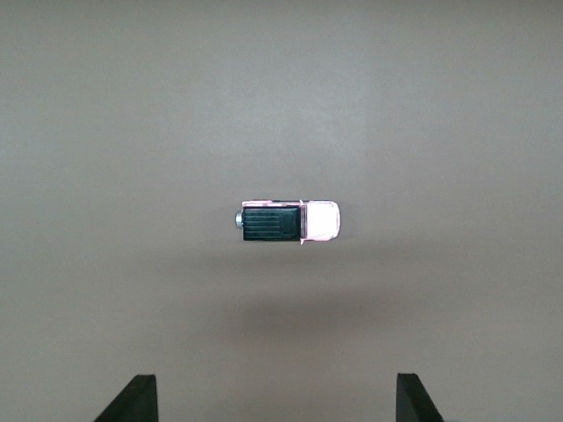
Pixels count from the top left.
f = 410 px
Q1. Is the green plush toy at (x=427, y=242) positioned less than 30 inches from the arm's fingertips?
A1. I can't spot any green plush toy.

